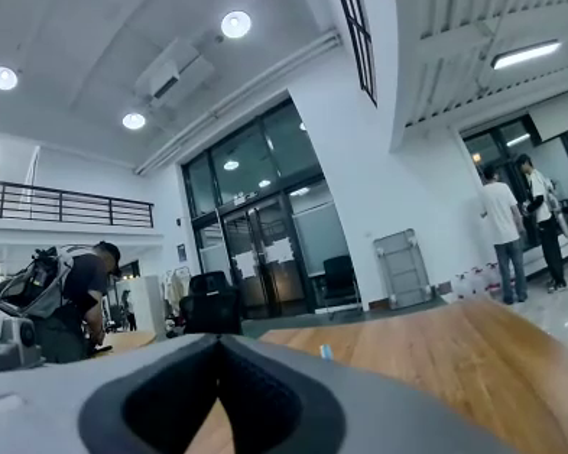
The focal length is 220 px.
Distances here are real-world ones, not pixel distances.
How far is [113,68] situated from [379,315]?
279.93 inches

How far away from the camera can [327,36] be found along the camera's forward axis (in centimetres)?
374.2

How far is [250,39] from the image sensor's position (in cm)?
391.3

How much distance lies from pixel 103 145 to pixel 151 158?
1571 millimetres

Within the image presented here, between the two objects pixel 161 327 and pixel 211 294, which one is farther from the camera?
pixel 161 327

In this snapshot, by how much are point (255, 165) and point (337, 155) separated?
6.496ft

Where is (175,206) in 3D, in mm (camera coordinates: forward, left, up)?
(5494, 2964, 600)

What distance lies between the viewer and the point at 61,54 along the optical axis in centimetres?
223.0

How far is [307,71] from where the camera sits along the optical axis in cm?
433.5

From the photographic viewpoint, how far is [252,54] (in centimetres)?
429.0

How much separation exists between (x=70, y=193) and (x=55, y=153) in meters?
1.332

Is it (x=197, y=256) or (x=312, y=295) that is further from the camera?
(x=197, y=256)

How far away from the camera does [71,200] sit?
11.739 feet

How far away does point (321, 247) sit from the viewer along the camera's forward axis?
4.436 metres

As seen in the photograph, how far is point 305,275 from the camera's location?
4.478 meters

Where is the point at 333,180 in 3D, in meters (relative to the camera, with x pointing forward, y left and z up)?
(4.124, -0.924, 0.860)

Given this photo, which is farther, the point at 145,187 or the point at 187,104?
the point at 145,187

